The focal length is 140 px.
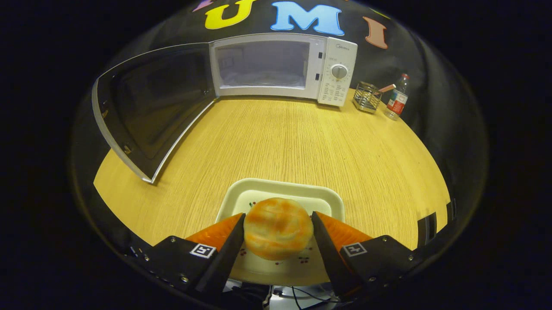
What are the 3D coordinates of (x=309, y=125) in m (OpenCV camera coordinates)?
(0.066, -0.090, 0.297)

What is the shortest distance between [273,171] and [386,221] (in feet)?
0.68

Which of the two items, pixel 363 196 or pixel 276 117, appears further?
pixel 276 117

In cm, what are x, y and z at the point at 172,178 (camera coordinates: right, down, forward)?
(-20.1, 3.9, 20.7)

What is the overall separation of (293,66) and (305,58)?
0.143 feet

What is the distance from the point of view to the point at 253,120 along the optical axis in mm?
305

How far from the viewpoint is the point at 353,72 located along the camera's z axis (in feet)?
1.53

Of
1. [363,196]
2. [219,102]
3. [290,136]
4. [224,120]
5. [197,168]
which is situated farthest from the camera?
[219,102]

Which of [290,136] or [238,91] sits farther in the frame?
[238,91]

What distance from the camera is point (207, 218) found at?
0.17 meters

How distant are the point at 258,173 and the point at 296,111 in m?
0.21

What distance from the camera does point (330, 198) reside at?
0.17 m

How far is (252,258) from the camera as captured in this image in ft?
0.41

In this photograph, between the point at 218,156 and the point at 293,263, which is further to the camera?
the point at 218,156

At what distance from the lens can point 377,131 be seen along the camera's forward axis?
29.4 centimetres

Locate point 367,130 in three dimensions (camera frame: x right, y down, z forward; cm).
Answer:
(21.9, -8.8, 29.8)

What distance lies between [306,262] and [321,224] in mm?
68

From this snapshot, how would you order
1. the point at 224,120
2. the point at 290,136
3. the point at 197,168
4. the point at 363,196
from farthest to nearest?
the point at 224,120
the point at 290,136
the point at 197,168
the point at 363,196

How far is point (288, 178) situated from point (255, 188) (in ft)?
0.17

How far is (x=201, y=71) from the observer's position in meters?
0.26

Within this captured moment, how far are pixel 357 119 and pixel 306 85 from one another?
17.0cm

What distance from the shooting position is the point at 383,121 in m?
0.34

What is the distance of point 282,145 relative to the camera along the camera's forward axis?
254 mm
